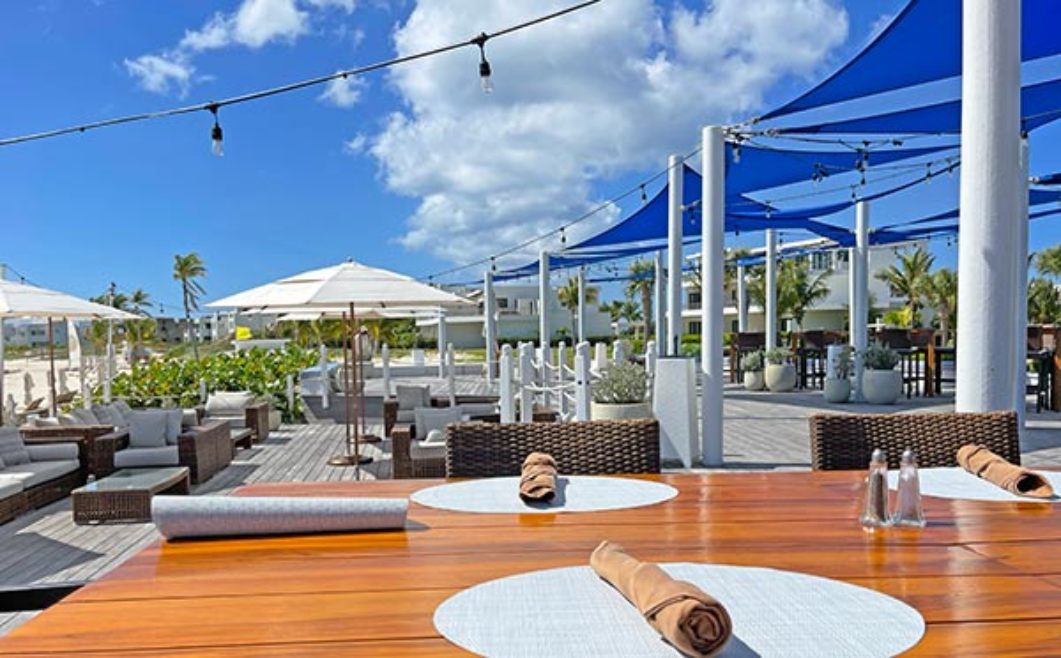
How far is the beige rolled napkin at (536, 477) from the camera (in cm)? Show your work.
Edge pixels: (538, 452), (538, 503)
Actual size ≈ 12.7 cm
Apparent size = 503 - 452 = 51 px
Focal length ≈ 760 px
Distance = focal length * actual size / apparent size = 760 * 12.7 / 51 = 189.3 cm
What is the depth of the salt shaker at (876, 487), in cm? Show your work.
Edge pixels: (875, 448), (874, 526)
Actual size ≈ 16.6 cm
Apparent size = sqrt((875 - 874)^2 + (526 - 448)^2) = 78 px
Distance = focal length * actual size / apparent size = 760 * 16.6 / 78 = 161.7 cm
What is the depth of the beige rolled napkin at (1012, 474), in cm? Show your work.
Edge pixels: (957, 451), (1054, 496)
Actual size ≈ 27.9 cm
Apparent size = sqrt((1054 - 957)^2 + (496 - 451)^2) = 107 px
Distance = focal length * actual size / apparent size = 760 * 27.9 / 107 = 198.2 cm
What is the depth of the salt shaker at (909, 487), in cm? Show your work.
Edge pixels: (909, 449), (909, 526)
Actual size ≈ 16.6 cm
Apparent size = 526 - 449 = 77 px
Distance = focal length * actual size / apparent size = 760 * 16.6 / 77 = 163.8 cm
